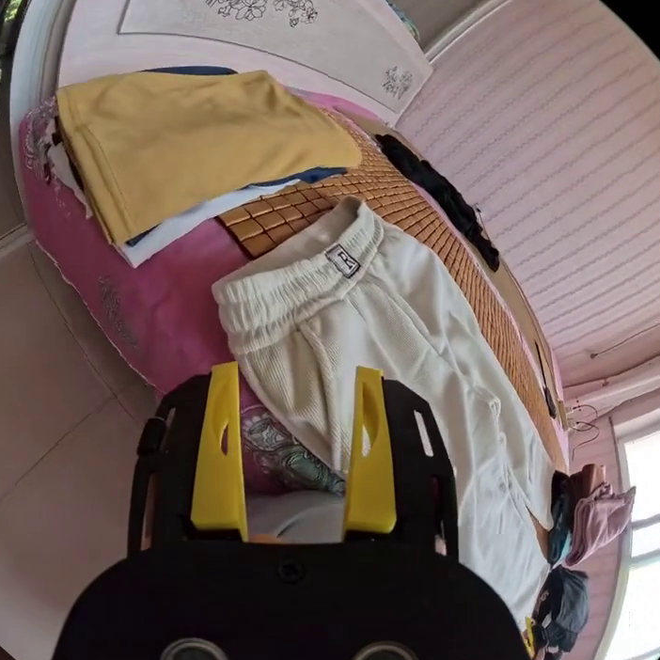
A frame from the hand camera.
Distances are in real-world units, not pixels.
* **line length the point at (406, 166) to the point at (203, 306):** 119 centimetres
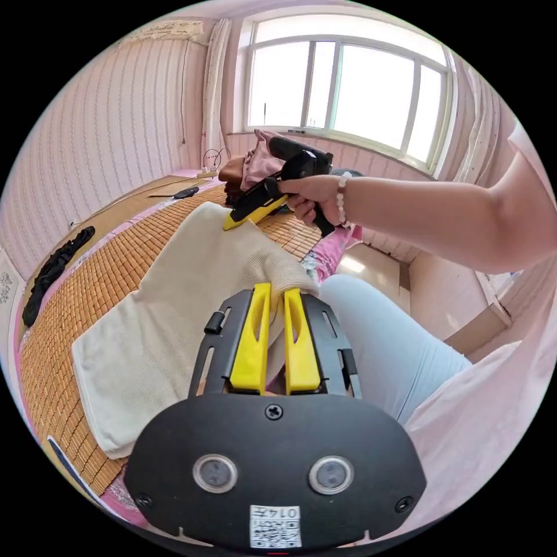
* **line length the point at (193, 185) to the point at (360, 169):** 167 centimetres
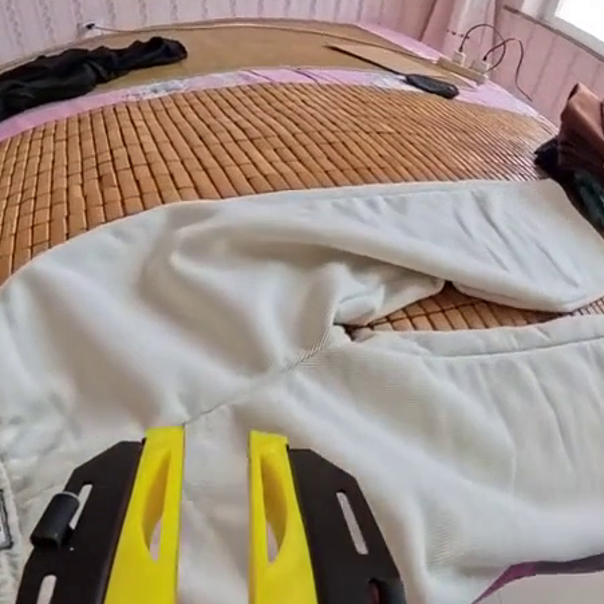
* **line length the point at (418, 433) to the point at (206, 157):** 58 centimetres
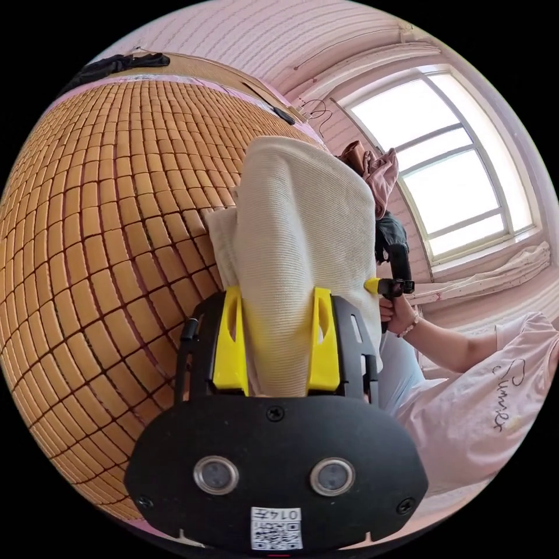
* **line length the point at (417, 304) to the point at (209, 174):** 244 centimetres
